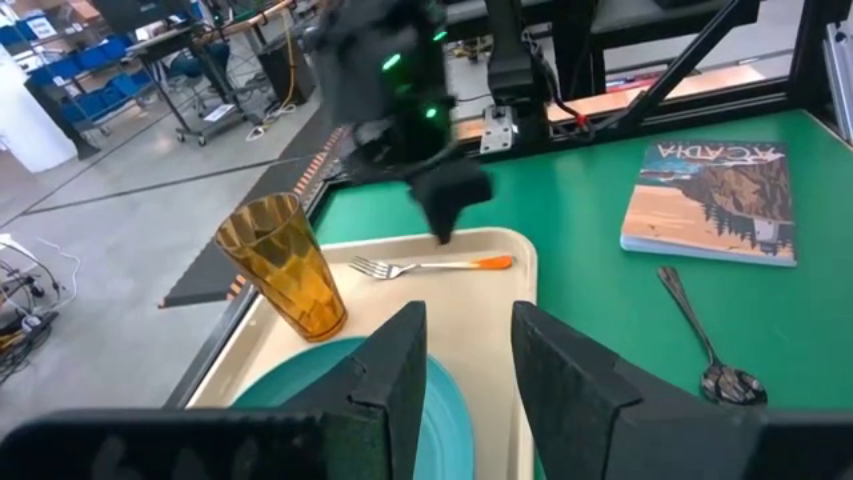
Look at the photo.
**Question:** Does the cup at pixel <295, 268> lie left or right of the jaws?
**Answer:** left

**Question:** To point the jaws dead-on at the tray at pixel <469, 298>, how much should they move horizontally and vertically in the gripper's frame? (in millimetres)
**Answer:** Right 34 mm, down 170 mm.

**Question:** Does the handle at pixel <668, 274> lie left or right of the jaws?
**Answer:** right

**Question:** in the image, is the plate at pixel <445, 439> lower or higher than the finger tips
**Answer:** Lower.

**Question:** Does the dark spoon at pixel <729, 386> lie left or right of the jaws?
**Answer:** right

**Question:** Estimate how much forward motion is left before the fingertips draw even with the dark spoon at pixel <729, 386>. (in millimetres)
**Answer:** Approx. 184 mm.

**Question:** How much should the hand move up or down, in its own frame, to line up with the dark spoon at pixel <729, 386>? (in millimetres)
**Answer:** Down 164 mm.

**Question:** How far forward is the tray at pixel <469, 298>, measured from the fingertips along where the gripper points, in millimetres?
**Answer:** Approximately 348 mm.

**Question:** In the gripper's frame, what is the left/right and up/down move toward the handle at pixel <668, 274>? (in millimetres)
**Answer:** Right 234 mm, down 123 mm.

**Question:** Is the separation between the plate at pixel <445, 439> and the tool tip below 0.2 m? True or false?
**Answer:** false

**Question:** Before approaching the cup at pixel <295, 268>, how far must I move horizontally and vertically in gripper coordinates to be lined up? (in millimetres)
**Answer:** Left 152 mm, down 122 mm.

